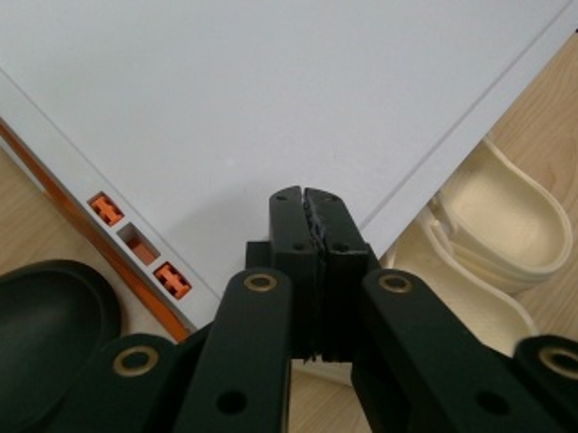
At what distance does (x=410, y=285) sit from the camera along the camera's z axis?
7.3cm

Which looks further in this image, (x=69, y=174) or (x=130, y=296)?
(x=130, y=296)

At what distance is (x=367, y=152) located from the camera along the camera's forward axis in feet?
0.423

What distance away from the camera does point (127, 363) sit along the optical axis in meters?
0.057

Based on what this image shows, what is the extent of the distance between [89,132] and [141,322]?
6.80 inches

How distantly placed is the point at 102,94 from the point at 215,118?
0.115ft

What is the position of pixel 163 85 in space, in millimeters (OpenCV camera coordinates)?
(-40, -41, 121)

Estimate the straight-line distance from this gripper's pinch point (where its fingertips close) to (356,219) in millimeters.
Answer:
18

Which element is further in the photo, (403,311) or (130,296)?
(130,296)

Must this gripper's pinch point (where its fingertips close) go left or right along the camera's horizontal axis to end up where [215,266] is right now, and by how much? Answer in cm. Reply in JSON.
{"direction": "left", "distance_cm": 2.2}

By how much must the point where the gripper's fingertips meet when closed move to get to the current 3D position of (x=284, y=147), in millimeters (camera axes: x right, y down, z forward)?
(-4, -24, 11)

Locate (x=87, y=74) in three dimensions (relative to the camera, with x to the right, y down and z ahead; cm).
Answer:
(-6.2, -4.4, 11.7)

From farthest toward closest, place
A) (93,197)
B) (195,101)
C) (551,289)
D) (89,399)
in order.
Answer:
(551,289)
(195,101)
(93,197)
(89,399)

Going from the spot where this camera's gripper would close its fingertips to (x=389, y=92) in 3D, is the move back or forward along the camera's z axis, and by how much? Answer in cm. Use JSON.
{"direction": "forward", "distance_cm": 2.9}

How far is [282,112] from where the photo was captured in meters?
0.127

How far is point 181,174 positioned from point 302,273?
0.053 meters

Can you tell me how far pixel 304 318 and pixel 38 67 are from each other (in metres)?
0.109

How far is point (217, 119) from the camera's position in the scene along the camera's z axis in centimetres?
12.1

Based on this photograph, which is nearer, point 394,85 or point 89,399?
point 89,399

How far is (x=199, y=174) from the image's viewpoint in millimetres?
113

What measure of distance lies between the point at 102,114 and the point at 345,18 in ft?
0.317

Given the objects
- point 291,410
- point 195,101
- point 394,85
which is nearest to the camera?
point 195,101

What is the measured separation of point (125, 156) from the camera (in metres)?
0.109

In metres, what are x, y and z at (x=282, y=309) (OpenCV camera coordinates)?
(-0.001, 0.015, 0.065)

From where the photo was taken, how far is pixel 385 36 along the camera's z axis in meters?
0.151

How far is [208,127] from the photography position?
0.119m

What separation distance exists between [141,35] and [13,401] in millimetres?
198
